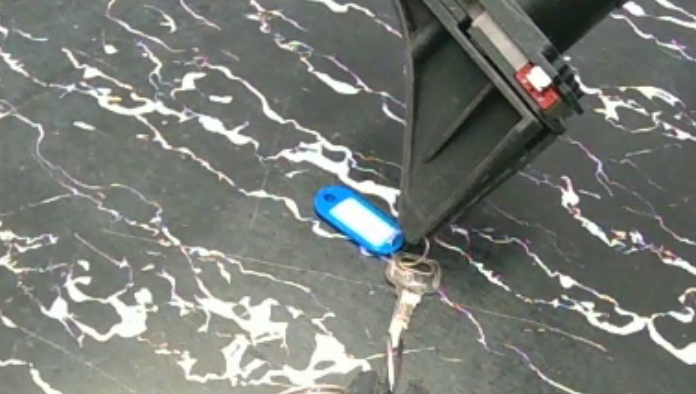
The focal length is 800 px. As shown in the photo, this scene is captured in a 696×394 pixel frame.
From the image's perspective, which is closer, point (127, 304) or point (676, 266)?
point (127, 304)

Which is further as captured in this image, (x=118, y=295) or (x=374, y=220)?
(x=374, y=220)

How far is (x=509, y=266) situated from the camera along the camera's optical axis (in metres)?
0.376

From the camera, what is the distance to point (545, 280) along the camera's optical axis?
1.221 ft

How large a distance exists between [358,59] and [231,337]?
198 millimetres

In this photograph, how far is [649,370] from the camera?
0.344 meters

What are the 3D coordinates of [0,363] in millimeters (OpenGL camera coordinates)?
(-135, -65, -313)

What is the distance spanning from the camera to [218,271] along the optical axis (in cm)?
35.4

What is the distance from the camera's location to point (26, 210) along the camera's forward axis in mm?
366

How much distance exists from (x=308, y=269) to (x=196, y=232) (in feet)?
0.177

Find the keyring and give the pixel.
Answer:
[396,341]

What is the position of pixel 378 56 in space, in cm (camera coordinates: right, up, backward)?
(1.8, 7.9, -47.0)

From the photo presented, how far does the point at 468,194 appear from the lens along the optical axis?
1.150ft

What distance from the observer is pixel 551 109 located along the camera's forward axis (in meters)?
0.323

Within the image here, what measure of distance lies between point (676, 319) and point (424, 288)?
4.84 inches

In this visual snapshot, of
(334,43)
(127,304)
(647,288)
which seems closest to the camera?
(127,304)

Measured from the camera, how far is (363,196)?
39.4 cm

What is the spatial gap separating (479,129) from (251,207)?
0.113m
